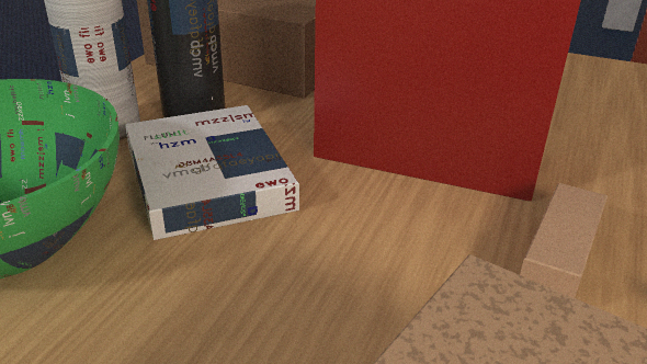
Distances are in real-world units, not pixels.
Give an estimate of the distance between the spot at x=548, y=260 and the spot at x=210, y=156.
23cm.

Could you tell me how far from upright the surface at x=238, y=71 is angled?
0°.

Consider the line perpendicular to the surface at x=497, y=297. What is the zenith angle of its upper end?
0°.

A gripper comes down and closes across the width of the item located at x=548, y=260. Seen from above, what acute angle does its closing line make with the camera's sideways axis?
28°.

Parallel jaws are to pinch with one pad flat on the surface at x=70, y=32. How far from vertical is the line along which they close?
90°.

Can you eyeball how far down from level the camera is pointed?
33°.

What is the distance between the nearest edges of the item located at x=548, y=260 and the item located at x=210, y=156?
15cm.

